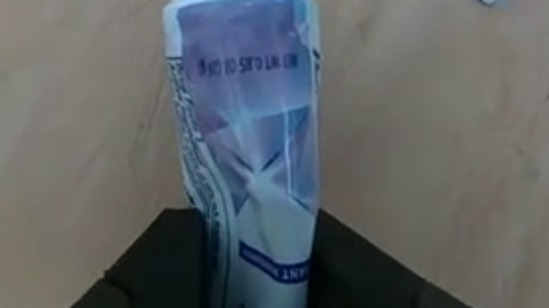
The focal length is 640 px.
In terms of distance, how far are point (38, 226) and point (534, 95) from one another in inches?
3.43

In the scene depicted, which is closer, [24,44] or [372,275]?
[372,275]

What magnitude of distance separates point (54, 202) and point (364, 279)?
0.057m

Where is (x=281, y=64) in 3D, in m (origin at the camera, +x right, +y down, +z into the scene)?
(0.001, -0.012, 0.088)

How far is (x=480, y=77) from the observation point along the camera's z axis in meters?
0.112

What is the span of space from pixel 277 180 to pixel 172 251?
17mm

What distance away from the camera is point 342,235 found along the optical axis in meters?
0.092

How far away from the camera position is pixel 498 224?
0.379 ft

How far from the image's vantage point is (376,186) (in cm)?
11.3

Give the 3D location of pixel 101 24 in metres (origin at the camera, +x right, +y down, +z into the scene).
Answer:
(-0.029, -0.022, 0.105)

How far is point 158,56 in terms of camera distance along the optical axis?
106 millimetres

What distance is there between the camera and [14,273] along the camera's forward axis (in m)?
0.109

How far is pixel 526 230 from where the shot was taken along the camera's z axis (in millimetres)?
116

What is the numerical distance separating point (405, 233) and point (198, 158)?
0.138 ft

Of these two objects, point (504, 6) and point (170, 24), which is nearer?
point (170, 24)

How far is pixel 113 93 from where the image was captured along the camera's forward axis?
0.349ft

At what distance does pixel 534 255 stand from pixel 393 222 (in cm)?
2.4

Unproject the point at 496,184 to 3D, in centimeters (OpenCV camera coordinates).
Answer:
(3.7, 0.5, 11.5)

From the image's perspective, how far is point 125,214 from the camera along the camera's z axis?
109mm

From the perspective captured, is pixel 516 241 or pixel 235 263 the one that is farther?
pixel 516 241

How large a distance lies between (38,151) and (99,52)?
0.020 meters
